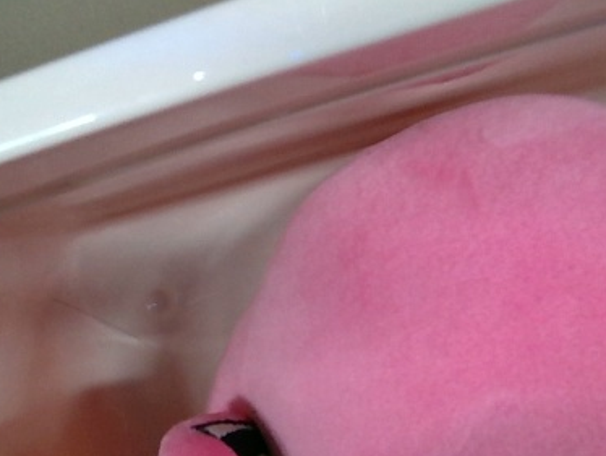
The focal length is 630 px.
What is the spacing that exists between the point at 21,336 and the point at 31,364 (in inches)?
0.42

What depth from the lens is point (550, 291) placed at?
17.0 centimetres

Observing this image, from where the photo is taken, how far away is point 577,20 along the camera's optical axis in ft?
0.483

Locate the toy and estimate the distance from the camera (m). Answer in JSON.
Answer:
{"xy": [520, 365], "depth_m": 0.162}

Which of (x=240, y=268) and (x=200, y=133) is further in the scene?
(x=240, y=268)

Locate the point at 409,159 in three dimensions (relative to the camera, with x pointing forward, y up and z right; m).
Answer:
(0.189, 0.019, 0.031)

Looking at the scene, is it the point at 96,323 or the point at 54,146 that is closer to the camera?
the point at 54,146

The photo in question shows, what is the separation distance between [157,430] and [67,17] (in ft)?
0.523

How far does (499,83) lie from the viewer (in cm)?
21.4

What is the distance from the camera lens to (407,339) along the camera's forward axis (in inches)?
6.50

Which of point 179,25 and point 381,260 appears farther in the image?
point 381,260

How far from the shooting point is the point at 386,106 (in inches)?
8.06

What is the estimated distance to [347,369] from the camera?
162 mm

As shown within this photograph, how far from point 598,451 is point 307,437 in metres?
0.072

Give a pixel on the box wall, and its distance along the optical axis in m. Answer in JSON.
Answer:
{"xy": [68, 138], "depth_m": 0.095}

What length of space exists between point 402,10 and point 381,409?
0.337 feet

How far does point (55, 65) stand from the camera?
0.092 m

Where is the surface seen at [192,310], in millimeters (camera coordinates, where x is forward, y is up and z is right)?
(237, -32, -43)

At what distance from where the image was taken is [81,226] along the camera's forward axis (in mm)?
227
